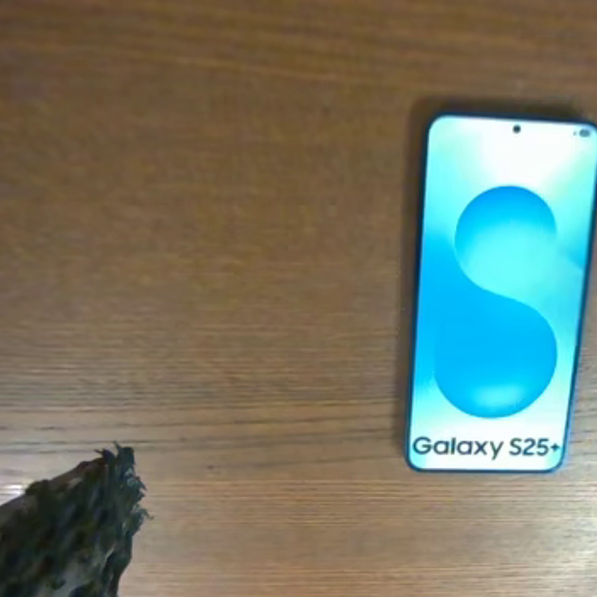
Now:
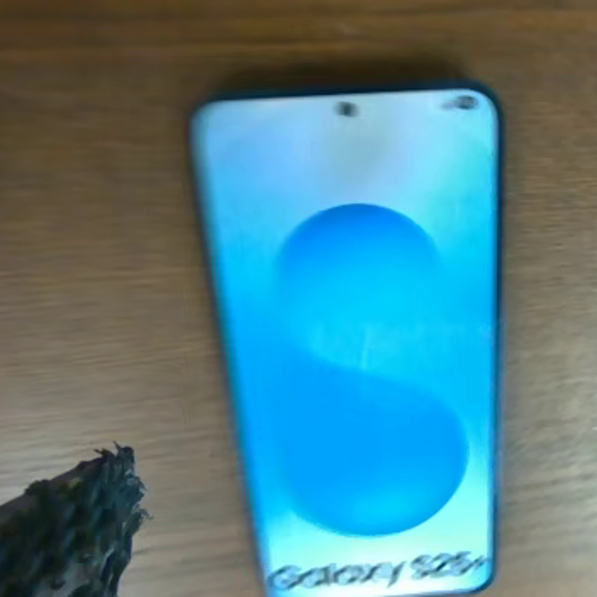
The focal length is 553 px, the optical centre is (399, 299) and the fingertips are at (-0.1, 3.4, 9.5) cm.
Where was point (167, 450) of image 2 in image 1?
[354, 343]
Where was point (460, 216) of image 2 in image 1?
[572, 201]
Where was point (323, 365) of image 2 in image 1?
[475, 290]
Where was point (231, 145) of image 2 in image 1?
[446, 142]
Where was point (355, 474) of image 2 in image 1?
[483, 368]
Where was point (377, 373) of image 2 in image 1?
[508, 299]
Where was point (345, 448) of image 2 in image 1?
[479, 349]
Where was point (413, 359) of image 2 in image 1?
[532, 291]
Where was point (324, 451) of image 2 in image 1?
[466, 350]
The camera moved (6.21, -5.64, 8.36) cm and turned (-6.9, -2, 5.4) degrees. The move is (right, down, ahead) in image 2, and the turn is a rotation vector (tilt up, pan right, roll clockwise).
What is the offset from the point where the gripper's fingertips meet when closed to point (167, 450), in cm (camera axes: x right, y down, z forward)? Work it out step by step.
Same point in image 1: (354, 343)
Lens distortion: small
Without the rotation = (354, 343) rotated by (6.9, 2, -5.4) degrees = (375, 279)
Shift in x = 375 - 167 = 208 px
Pixels from centre = 375 - 399 = -24 px
Depth = (focal length * move right - pixels from centre * move ahead) / shift = (553 * 6.21 - (-24) * 8.36) / 208 = (3434.13 - (-200.64)) / 208 = 3634.77 / 208 = 17.5 cm
Right of the camera = (x - centre x) * depth / focal length = (167 - 399) * 17.5 / 553 = -7.3 cm
Down from the camera = (y - centre y) * depth / focal length = (450 - 299) * 17.5 / 553 = 4.8 cm
From the fingertips = (right, down, depth) - fingertips = (-7.3, 4.8, 17.5) - (-0.1, 3.4, 9.5) = (-7.2, 1.4, 8.0) cm
Between the fingers? no
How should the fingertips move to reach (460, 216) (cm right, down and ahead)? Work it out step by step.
Same point in image 1: (572, 201)
Lens distortion: small
Without the rotation = (572, 201) rotated by (6.9, 2, -5.4) degrees = (586, 111)
Shift in x = 586 - 460 = 126 px
Pixels from centre = 586 - 399 = 187 px
Depth = (focal length * move right - pixels from centre * move ahead) / shift = (553 * 6.21 - 187 * 8.36) / 126 = (3434.13 - 1563.32) / 126 = 1870.81 / 126 = 14.8 cm
Right of the camera = (x - centre x) * depth / focal length = (460 - 399) * 14.8 / 553 = 1.6 cm
Down from the camera = (y - centre y) * depth / focal length = (216 - 299) * 14.8 / 553 = -2.2 cm
From the fingertips = (right, down, depth) - fingertips = (1.6, -2.2, 14.8) - (-0.1, 3.4, 9.5) = (1.7, -5.6, 5.3) cm
Between the fingers? no
